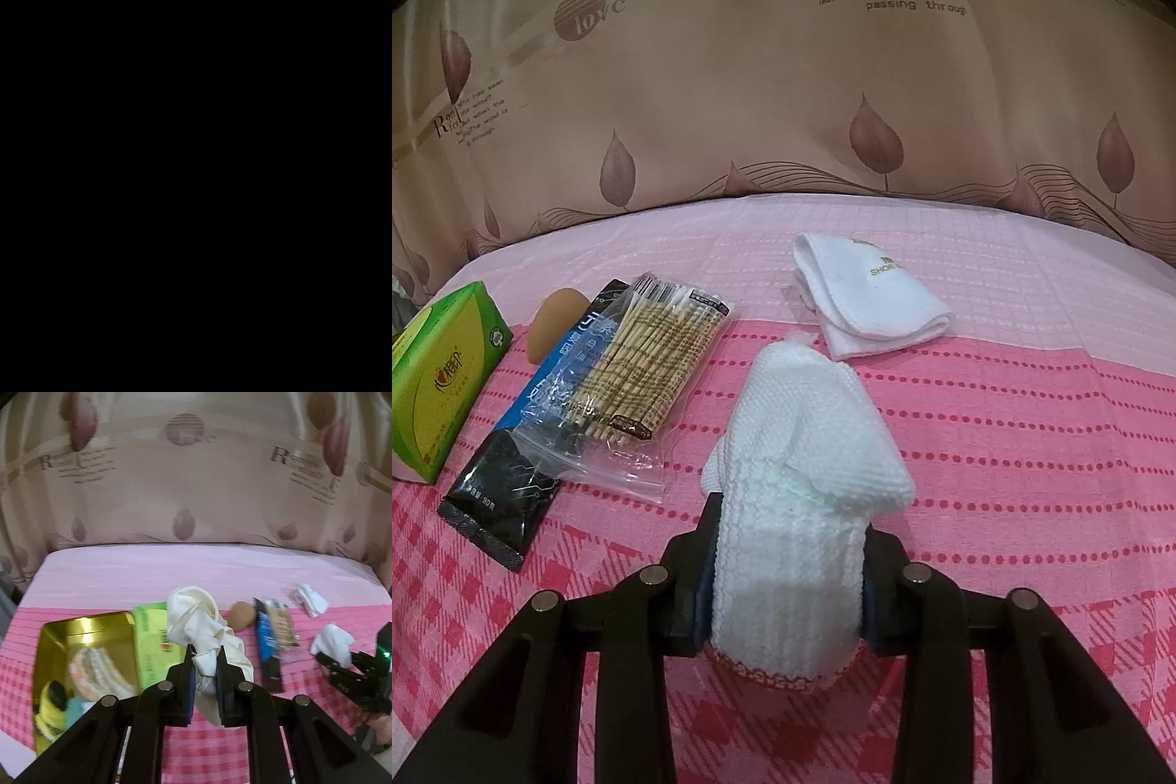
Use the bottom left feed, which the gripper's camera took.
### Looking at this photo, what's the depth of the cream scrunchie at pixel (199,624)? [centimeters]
12.7 cm

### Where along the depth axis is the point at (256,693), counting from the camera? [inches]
2.6 in

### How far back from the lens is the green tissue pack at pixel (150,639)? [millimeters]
217 mm

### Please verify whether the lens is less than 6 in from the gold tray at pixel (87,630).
no

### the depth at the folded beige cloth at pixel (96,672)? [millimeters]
202 mm

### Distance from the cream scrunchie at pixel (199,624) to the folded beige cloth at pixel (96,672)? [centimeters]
17.7 cm

